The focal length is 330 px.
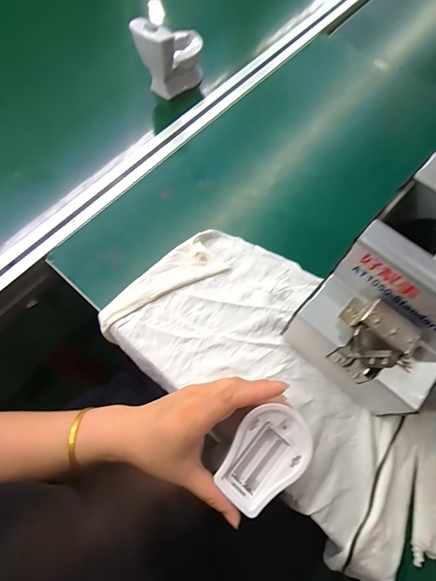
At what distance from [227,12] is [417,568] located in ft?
6.21

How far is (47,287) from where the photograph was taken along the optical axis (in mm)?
862

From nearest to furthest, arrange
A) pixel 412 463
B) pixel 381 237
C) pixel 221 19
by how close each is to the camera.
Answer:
pixel 381 237 < pixel 412 463 < pixel 221 19

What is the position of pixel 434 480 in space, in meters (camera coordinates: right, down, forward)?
(0.203, 0.178, 0.309)

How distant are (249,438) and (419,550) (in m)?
0.18

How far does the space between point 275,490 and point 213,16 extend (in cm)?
178.6

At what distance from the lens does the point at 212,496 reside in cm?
27.8

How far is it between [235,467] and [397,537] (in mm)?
157

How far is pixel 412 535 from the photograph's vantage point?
295mm

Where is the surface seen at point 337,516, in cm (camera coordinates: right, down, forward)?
(11.1, 20.9, 30.5)

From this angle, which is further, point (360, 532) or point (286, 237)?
point (286, 237)

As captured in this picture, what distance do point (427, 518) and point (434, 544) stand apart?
1.9 cm

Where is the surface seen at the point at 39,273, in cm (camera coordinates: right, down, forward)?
(-22.5, -2.1, 41.6)

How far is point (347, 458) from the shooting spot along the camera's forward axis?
32.5cm

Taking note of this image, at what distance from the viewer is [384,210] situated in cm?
27.1

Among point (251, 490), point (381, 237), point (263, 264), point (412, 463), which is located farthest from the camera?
point (263, 264)

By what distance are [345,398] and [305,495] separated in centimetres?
10.1

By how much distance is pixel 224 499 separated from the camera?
27.7 centimetres

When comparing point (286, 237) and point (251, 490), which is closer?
point (251, 490)

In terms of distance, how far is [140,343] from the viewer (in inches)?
14.50

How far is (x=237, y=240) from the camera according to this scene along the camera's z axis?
419 mm

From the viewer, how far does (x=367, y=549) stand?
0.29 metres
